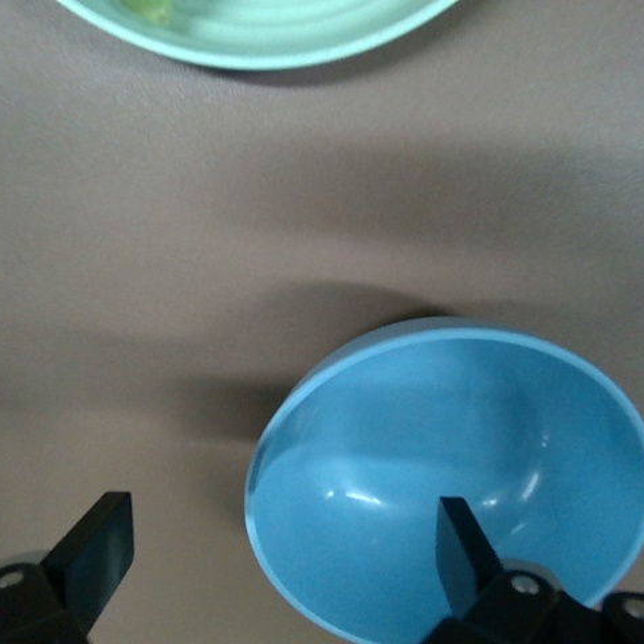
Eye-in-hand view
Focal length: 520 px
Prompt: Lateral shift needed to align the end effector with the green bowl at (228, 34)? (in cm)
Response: 1.8 cm to the left.

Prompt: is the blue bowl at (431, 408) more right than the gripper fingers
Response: Yep.

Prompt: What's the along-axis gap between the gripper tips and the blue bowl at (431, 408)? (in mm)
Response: 53 mm.

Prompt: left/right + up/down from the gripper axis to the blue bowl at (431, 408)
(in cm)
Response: 5.7 cm to the right; 2.4 cm up.

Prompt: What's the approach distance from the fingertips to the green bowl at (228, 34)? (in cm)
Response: 1.0 cm.

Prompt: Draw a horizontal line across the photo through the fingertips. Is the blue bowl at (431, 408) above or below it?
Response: Above.

